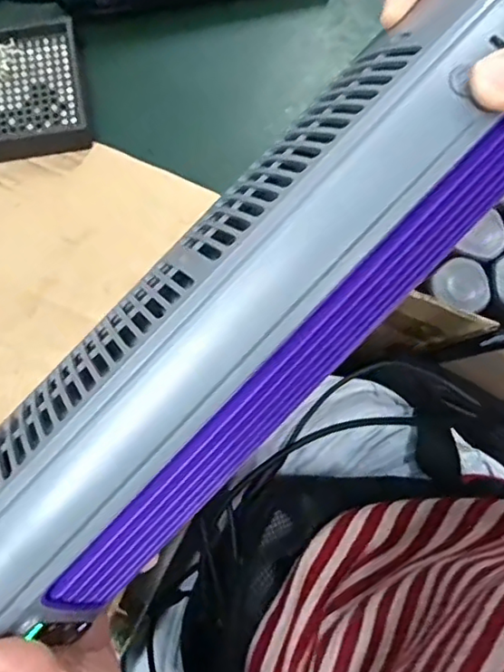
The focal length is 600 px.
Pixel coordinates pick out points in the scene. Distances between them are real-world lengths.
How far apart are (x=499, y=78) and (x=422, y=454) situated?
33.6 centimetres

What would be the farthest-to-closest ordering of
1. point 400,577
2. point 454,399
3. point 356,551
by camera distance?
point 454,399
point 356,551
point 400,577

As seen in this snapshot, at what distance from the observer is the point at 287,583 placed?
42.6cm

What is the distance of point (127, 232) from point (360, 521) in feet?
0.848

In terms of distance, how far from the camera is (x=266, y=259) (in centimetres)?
21.3

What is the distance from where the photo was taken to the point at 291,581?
0.426m

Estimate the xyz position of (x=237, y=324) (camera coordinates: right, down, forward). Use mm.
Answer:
(-6, -4, 210)

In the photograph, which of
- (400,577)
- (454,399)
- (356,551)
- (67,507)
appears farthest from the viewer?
(454,399)

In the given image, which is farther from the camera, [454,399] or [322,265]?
[454,399]

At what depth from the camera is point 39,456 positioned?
20.3cm

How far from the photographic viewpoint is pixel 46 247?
38.0 cm

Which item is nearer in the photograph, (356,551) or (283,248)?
(283,248)

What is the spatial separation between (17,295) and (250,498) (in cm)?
23.3

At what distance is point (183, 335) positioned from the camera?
8.12 inches

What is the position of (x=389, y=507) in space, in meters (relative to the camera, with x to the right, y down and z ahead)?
(0.093, 0.119, 0.425)

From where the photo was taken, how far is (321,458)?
537mm

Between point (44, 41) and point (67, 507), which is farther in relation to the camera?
point (44, 41)

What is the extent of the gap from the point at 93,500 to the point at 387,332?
0.541 meters

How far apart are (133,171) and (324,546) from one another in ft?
0.963

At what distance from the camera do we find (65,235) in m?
0.383

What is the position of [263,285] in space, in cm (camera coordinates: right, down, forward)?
(0.3, -1.8, 21.2)

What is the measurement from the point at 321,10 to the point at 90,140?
0.624ft

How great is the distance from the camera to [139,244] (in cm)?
38.6
